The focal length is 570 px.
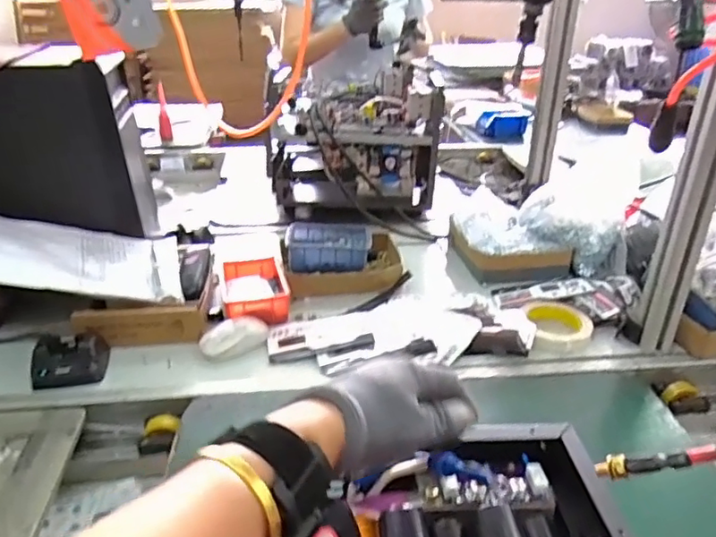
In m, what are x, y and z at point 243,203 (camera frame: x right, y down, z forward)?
(-0.272, -0.155, 1.355)

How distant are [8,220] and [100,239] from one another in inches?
5.04

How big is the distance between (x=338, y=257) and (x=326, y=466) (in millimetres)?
680

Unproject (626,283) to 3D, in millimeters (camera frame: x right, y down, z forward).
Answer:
(428, 24, 905)

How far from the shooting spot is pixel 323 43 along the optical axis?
162.8 cm

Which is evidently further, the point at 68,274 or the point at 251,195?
the point at 251,195

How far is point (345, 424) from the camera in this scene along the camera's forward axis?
0.991 feet

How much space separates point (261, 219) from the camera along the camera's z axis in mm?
1293

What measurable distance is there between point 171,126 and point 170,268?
971mm

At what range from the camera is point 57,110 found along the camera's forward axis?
87.3 cm

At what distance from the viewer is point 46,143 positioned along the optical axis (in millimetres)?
886

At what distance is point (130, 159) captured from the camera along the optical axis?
3.038 feet

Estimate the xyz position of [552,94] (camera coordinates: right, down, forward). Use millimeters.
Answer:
(367, -328, 1071)

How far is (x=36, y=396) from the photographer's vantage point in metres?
0.707

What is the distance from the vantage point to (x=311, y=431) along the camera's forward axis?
0.284 metres

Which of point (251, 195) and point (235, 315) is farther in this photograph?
point (251, 195)

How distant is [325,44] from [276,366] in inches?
45.78

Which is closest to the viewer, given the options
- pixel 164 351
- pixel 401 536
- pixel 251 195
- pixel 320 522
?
pixel 320 522

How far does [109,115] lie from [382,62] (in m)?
0.984

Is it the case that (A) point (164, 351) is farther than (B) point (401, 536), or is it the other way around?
(A) point (164, 351)

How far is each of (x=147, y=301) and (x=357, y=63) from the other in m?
1.106

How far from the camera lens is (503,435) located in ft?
1.475

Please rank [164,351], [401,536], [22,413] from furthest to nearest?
[164,351], [22,413], [401,536]
